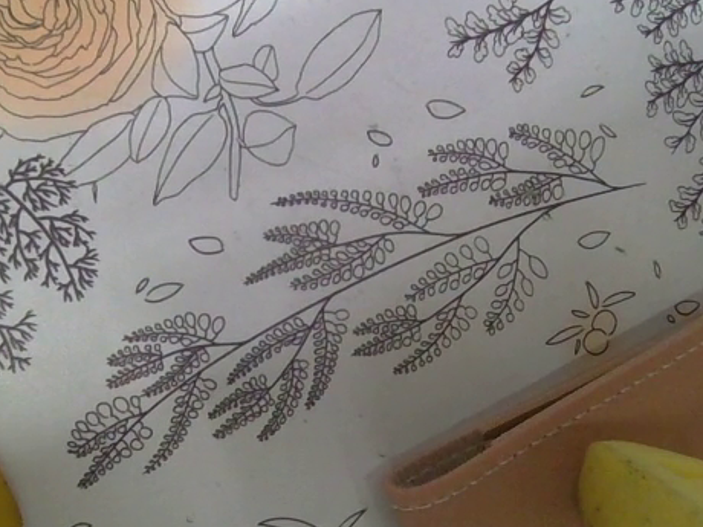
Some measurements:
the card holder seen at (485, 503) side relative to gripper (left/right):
Right
